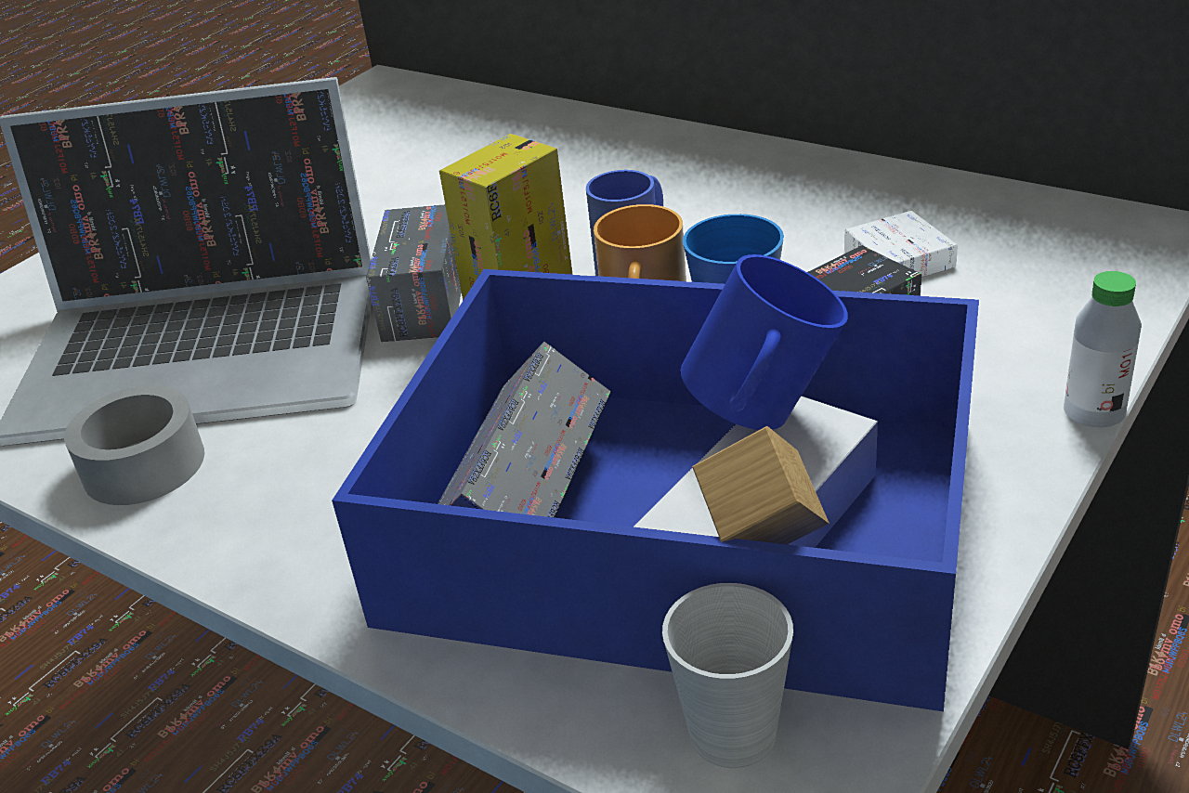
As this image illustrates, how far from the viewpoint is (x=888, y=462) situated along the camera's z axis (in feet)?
3.341

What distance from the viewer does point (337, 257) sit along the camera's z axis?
131.3 cm

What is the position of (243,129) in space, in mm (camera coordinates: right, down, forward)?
(-338, -258, 1255)

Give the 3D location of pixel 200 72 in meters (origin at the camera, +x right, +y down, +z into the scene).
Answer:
(-1.247, -1.024, 4.113)

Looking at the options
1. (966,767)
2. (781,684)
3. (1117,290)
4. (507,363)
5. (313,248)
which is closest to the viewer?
(781,684)

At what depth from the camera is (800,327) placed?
904mm

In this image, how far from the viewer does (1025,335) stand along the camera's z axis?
1.145 metres

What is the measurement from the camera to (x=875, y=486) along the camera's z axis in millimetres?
998

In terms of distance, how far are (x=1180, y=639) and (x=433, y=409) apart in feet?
4.419

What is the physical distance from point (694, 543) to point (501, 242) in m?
0.448

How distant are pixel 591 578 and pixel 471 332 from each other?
29.2cm

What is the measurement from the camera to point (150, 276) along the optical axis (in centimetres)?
131.4

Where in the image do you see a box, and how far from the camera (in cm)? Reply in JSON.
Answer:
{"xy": [413, 274], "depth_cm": 119.4}

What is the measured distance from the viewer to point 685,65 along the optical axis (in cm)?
153.5

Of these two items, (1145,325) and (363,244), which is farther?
(363,244)

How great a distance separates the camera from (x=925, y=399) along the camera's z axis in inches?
40.85

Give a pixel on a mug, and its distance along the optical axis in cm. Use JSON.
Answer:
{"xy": [763, 342], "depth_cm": 91.3}

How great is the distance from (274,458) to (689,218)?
0.520 m

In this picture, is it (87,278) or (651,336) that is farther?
(87,278)
